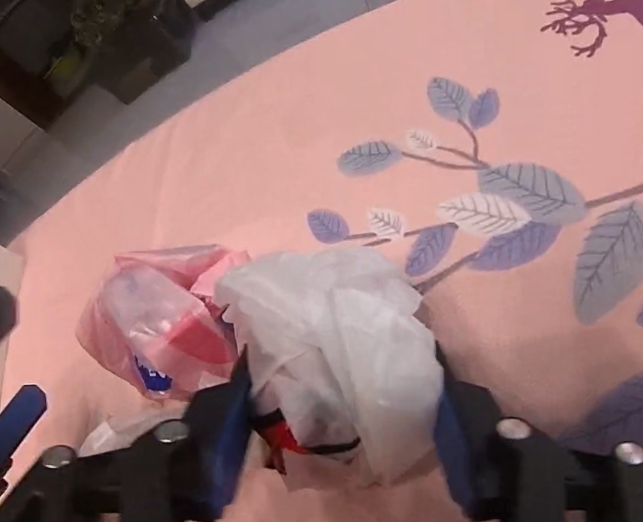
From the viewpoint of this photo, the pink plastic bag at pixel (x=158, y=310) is 13 centimetres away.
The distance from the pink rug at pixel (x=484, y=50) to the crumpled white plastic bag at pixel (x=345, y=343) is 16 centimetres.
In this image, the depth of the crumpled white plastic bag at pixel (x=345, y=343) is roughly 10 centimetres.
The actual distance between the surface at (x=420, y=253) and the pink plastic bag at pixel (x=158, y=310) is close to 9 centimetres.
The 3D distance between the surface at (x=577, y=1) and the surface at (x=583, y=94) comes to 7 centimetres.
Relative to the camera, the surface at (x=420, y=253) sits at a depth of 15 centimetres.
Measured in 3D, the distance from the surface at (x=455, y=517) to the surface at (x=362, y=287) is 8 centimetres.
